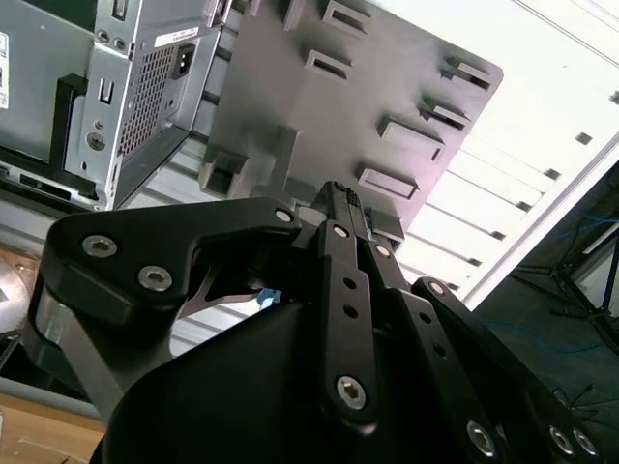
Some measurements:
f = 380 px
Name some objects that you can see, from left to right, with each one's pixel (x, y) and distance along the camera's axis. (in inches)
round metal part: [94, 140], 7.4 in
round metal part: [97, 246], 3.0 in
metal computer case: [97, 102], 6.9 in
round metal part: [103, 36], 6.3 in
round metal part: [118, 43], 6.4 in
round metal part: [154, 278], 2.9 in
round metal part: [281, 215], 4.6 in
round metal part: [348, 389], 2.6 in
gray plastic panel: [359, 83], 12.8 in
round metal part: [478, 435], 2.6 in
round metal part: [559, 439], 3.1 in
round metal part: [581, 439], 3.2 in

